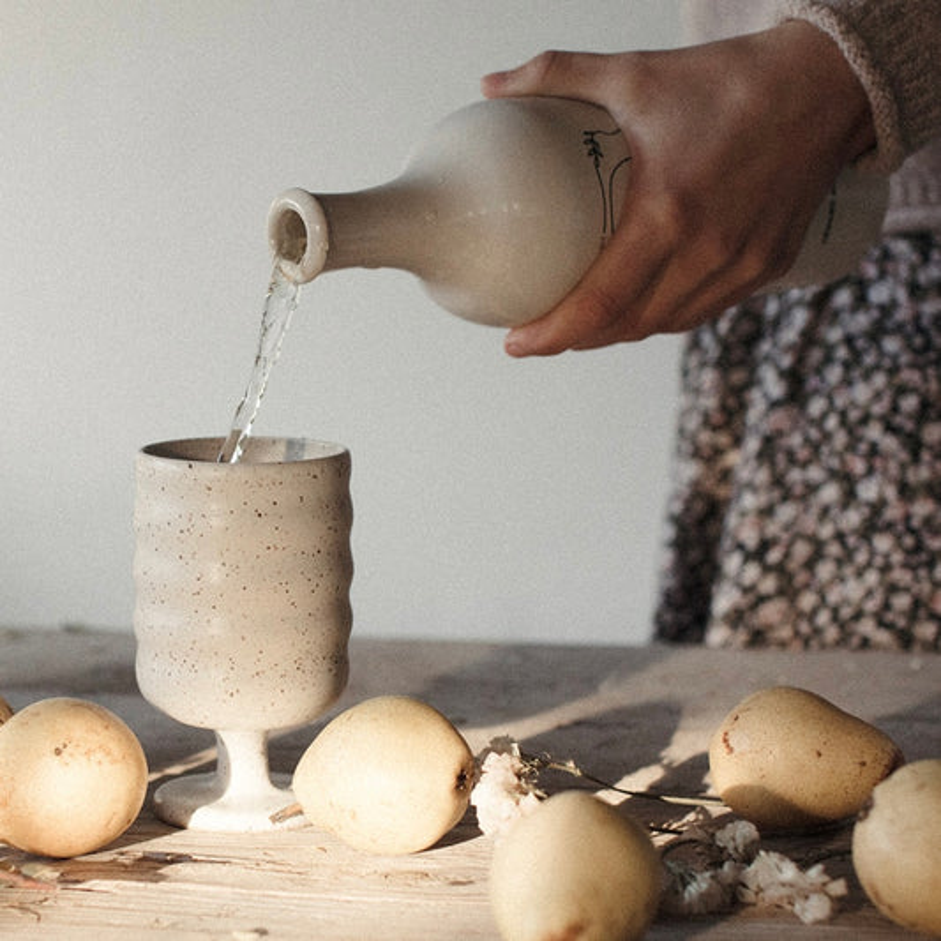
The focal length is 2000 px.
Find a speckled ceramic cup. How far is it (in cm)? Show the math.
Location: (240, 608)
Edge pixels: (226, 827), (251, 438)
Size in the image = sqrt((251 - 226)**2 + (827 - 438)**2) = 390 px
True size ~ 15.2 cm
Distance from the camera = focal length * true size / size in the image = 2000 * 15.2 / 390 = 77.9 cm
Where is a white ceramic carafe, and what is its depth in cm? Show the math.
Location: (518, 214)
Edge pixels: (269, 219), (883, 203)
Size in the image = sqrt((883 - 269)**2 + (219 - 203)**2) = 614 px
True size ~ 25.5 cm
Distance from the camera = focal length * true size / size in the image = 2000 * 25.5 / 614 = 83.1 cm
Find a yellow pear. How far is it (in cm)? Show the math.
Location: (797, 760)
Edge pixels: (710, 756), (899, 763)
Size in the image = sqrt((899 - 710)**2 + (763 - 756)**2) = 189 px
True size ~ 7.3 cm
Distance from the camera = focal length * true size / size in the image = 2000 * 7.3 / 189 = 77.2 cm
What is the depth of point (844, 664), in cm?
102.4
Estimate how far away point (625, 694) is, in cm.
97.4
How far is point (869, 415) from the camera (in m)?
1.175
